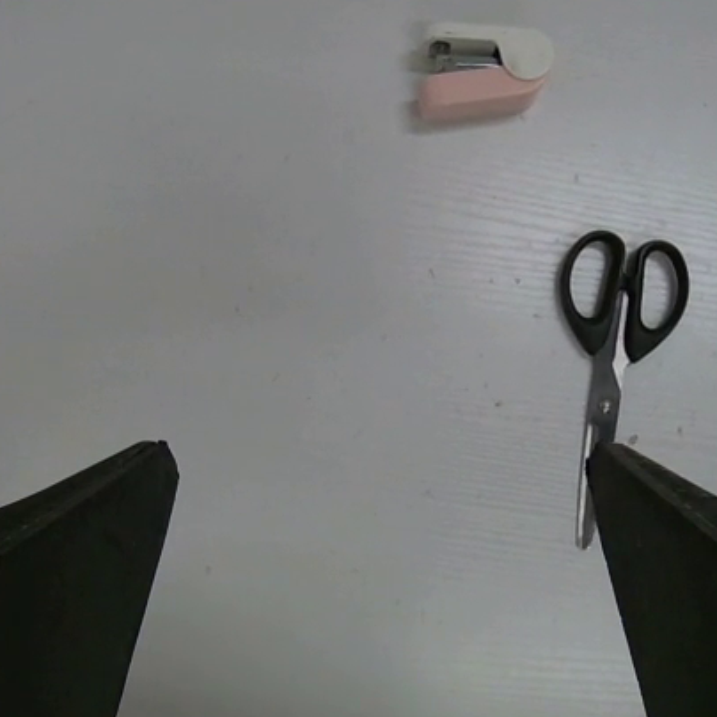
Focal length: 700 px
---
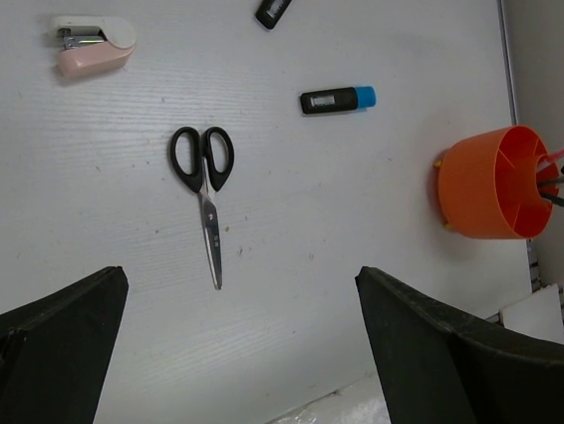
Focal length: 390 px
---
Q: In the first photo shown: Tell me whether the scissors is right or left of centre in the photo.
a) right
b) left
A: a
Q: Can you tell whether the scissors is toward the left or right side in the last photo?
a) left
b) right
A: a
